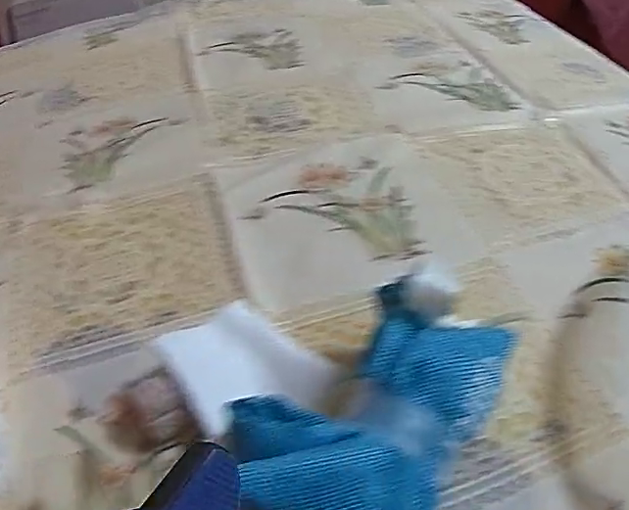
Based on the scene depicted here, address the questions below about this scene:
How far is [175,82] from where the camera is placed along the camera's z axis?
0.382 meters

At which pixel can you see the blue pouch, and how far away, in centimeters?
(376, 454), 14.2 centimeters

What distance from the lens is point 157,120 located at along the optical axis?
0.345 meters

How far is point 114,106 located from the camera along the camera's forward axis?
0.364 m

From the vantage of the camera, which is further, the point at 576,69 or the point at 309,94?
the point at 576,69

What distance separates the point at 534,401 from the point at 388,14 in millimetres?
371

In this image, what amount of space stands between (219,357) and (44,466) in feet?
0.247

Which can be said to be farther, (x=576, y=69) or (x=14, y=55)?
(x=14, y=55)

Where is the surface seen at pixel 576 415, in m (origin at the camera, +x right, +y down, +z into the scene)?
(0.088, 0.056, 0.187)

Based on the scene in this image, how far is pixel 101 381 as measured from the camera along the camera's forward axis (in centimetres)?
21.2

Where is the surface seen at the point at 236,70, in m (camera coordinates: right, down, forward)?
(-0.056, -0.120, 0.390)

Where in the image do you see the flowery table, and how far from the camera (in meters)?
(328, 91), 0.360 meters

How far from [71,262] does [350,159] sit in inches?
5.76

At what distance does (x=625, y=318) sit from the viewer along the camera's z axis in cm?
21.9

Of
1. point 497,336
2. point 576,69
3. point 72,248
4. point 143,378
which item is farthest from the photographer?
point 576,69

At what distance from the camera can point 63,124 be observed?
351mm

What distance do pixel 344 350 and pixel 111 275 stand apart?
0.357ft

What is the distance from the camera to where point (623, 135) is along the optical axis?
1.064 ft

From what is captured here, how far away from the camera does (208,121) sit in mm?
340
